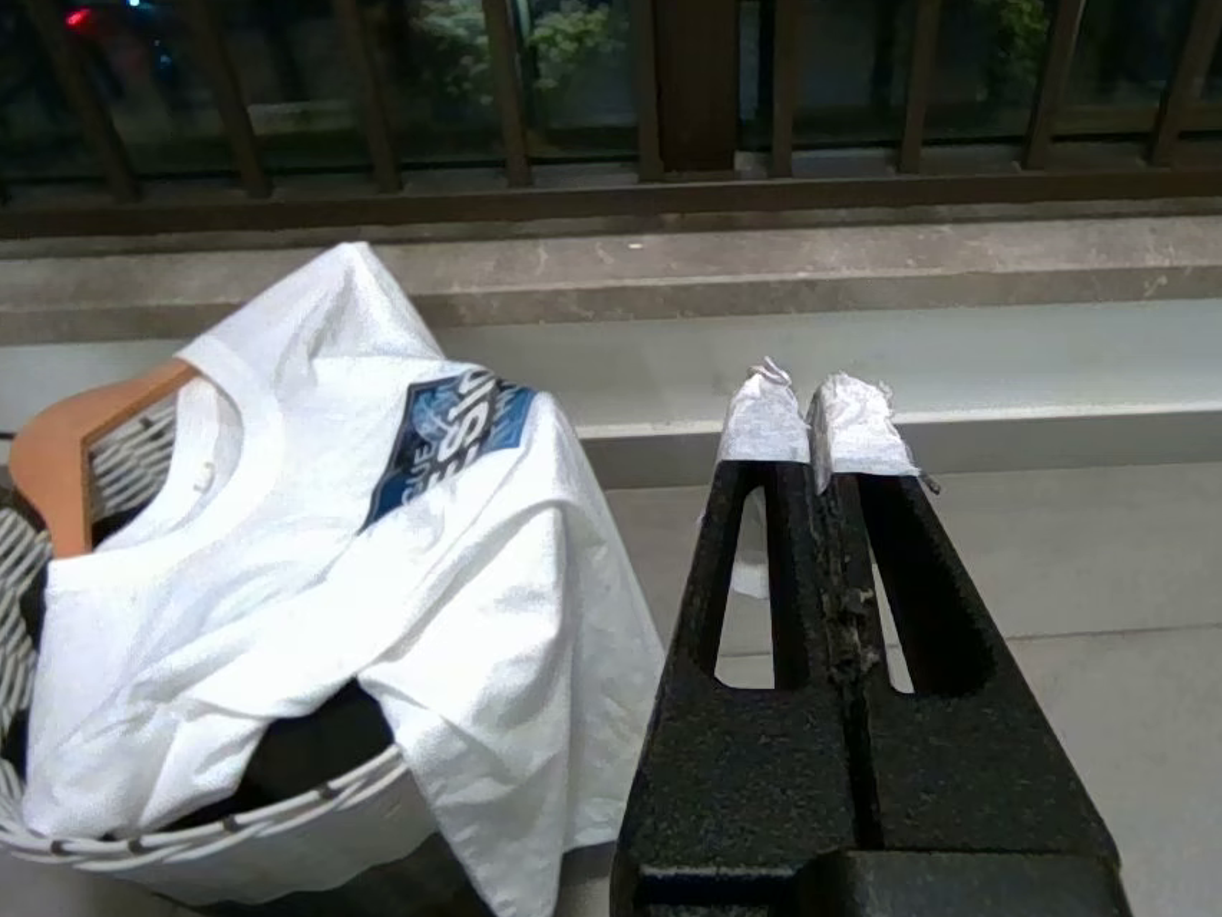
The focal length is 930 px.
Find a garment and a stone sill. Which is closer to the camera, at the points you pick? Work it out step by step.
Garment: at (375, 541), depth ≈ 50.6 cm
Stone sill: at (95, 297), depth ≈ 84.9 cm
Compare the depths: 50.6 < 84.9
Closer: garment
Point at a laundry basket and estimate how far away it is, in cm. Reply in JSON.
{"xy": [337, 861], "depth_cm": 47.7}
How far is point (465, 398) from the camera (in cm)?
59.4
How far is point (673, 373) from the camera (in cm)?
95.9
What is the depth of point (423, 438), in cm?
59.4
